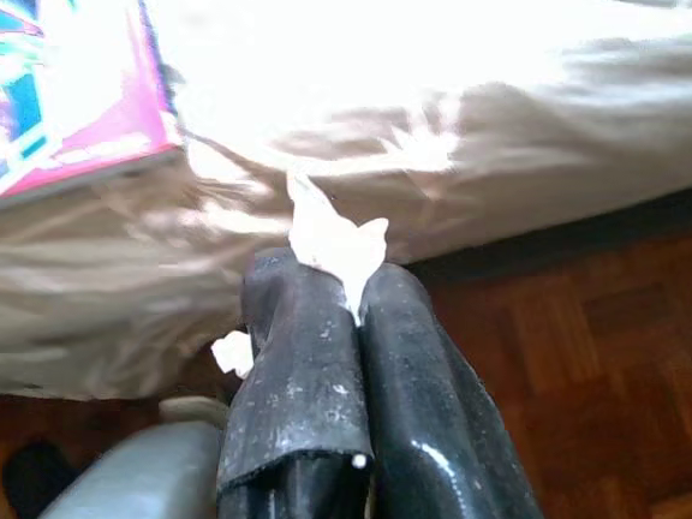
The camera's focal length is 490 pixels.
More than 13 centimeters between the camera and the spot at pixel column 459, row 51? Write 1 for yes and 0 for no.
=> 1
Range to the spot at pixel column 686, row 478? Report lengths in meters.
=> About 0.818 meters.
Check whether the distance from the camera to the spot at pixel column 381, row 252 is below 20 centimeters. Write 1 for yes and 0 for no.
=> 1
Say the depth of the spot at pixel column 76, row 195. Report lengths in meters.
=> About 0.227 meters.
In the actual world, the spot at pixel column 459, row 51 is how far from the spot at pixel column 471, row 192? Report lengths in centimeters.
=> About 7.9 centimeters.
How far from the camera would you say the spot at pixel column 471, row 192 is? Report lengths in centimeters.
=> About 28.5 centimeters.
